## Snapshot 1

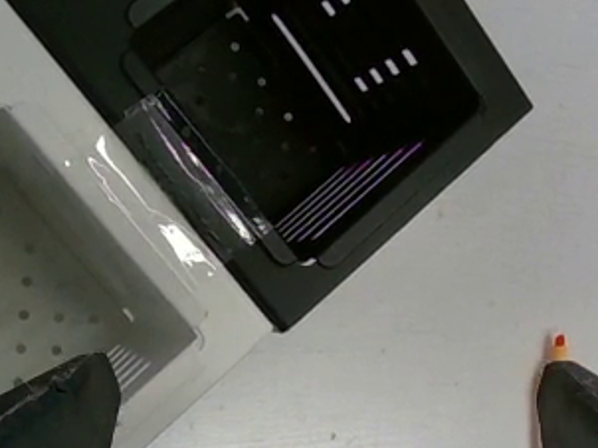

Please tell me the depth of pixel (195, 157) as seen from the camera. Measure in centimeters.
That's 20.3 cm.
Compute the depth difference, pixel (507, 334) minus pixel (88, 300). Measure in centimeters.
It's 9.0 cm farther away.
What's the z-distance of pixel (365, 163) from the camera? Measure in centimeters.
29.1 cm or so.
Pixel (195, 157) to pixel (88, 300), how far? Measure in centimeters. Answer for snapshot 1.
My estimate is 11.5 cm.
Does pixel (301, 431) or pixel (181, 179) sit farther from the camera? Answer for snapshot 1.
Pixel (301, 431) is the more distant one.
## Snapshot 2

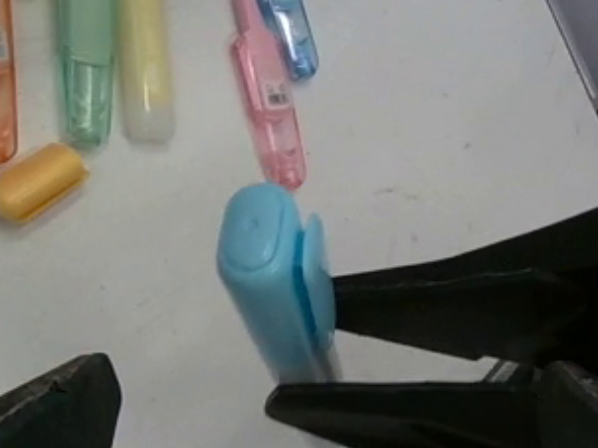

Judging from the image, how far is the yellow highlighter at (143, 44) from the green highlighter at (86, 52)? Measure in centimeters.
~2.9 cm
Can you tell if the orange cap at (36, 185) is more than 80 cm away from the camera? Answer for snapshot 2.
No
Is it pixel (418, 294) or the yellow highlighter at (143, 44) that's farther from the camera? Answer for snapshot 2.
The yellow highlighter at (143, 44) is deeper.
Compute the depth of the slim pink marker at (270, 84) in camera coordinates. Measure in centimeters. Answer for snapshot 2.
I'd estimate 42.5 cm.
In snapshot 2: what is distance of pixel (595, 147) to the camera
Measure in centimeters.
The depth is 61.1 cm.
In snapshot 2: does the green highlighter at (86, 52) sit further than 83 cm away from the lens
No
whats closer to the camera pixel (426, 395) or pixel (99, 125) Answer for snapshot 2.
Pixel (426, 395) is closest.
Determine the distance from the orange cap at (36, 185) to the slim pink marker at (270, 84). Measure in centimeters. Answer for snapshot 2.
They're about 14.1 cm apart.
